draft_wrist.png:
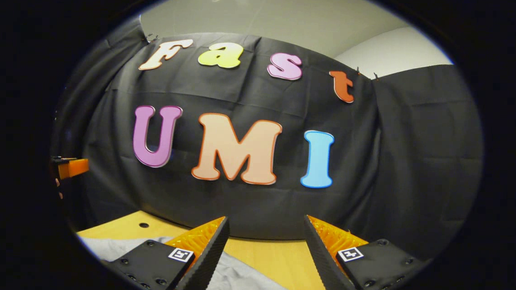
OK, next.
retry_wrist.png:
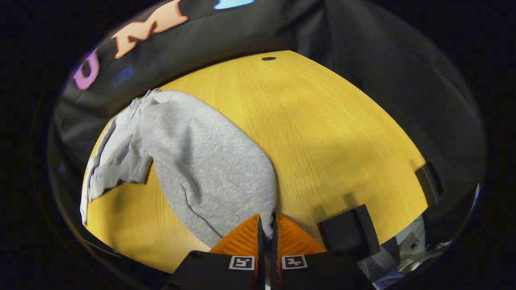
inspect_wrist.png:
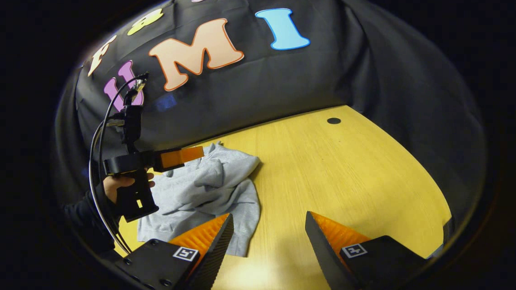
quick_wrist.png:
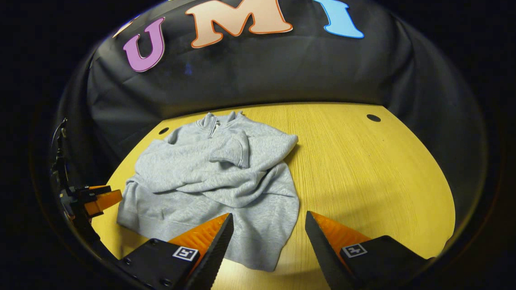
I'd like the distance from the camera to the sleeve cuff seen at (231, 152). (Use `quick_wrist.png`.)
Roughly 0.261 m.
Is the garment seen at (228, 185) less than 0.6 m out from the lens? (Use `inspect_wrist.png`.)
Yes.
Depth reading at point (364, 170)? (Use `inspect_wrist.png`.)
Estimated at 0.288 m.
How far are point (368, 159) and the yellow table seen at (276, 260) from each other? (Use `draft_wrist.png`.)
0.813 m
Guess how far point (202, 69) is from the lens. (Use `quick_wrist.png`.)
That's 0.487 m.
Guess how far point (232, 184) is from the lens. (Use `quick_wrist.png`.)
Its depth is about 0.218 m.
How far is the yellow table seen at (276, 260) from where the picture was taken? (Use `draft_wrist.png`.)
0.403 m.
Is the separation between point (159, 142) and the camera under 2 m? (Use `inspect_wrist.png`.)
Yes.
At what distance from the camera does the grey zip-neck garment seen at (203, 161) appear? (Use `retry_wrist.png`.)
The camera is 0.196 m from the grey zip-neck garment seen at (203, 161).
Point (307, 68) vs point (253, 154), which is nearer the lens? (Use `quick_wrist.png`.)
Point (253, 154) is nearer.
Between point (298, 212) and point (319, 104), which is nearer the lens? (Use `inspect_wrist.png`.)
It looks like point (298, 212) is nearer.
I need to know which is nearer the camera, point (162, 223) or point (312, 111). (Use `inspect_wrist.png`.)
Point (162, 223) is closest.
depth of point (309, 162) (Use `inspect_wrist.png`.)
About 0.384 m from the camera.
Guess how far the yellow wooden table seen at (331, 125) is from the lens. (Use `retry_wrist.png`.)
0.213 m, roughly.
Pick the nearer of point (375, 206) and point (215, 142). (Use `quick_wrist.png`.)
That's point (375, 206).
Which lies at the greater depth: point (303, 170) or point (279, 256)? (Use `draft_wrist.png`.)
Point (303, 170).
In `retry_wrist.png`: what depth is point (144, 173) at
That's 0.203 m.
